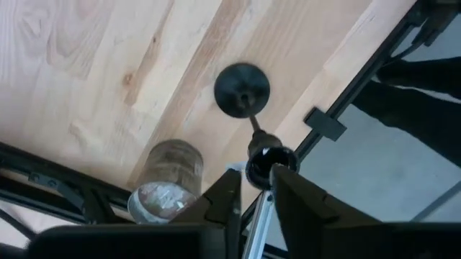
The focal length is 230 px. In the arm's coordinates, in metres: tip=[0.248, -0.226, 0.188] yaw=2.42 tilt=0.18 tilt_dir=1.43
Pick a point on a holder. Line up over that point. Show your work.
Holder: pixel (242, 88)
Where the gripper would land: (225, 72)
Error right in the image ≈ 0.020 m
Error up in the image ≈ -0.018 m
Image right, in the arm's axes = (cos(yaw), sin(yaw)) = (cos(2.42), sin(2.42)) = (-0.751, 0.661)
Image up, in the arm's axes = (-sin(yaw), cos(yaw)) = (-0.661, -0.751)
Move = error right * image right + error up * image up = 0.020 * (-0.751, 0.661) + (-0.018) * (-0.661, -0.751) = (-0.003, 0.027) m
New position = tip + move = (0.248, -0.226) + (-0.003, 0.027) = (0.245, -0.199) m
Length of the move = sqrt((-0.003)^2 + 0.027^2) = 0.027 m
Lined up already (within 0.02 m)? 0.027 >= 0.02, so no
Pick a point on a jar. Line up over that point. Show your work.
Jar: pixel (171, 169)
Where the gripper would land: (225, 72)
Error right in the image ≈ -0.065 m
Error up in the image ≈ -0.091 m
Image right, in the arm's axes = (cos(yaw), sin(yaw)) = (cos(2.42), sin(2.42)) = (-0.751, 0.661)
Image up, in the arm's axes = (-sin(yaw), cos(yaw)) = (-0.661, -0.751)
Move = error right * image right + error up * image up = -0.065 * (-0.751, 0.661) + (-0.091) * (-0.661, -0.751) = (0.109, 0.025) m
New position = tip + move = (0.248, -0.226) + (0.109, 0.025) = (0.357, -0.201) m
Length of the move = sqrt(0.109^2 + 0.025^2) = 0.112 m
Lined up already (within 0.02 m)? 0.112 >= 0.02, so no
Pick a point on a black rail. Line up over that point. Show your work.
Black rail: pixel (360, 79)
Where the gripper would land: (225, 72)
Error right in the image ≈ 0.168 m
Error up in the image ≈ -0.011 m
Image right, in the arm's axes = (cos(yaw), sin(yaw)) = (cos(2.42), sin(2.42)) = (-0.751, 0.661)
Image up, in the arm's axes = (-sin(yaw), cos(yaw)) = (-0.661, -0.751)
Move = error right * image right + error up * image up = 0.168 * (-0.751, 0.661) + (-0.011) * (-0.661, -0.751) = (-0.119, 0.119) m
New position = tip + move = (0.248, -0.226) + (-0.119, 0.119) = (0.129, -0.107) m
Length of the move = sqrt((-0.119)^2 + 0.119^2) = 0.168 m
Lined up already (within 0.02 m)? 0.168 >= 0.02, so no
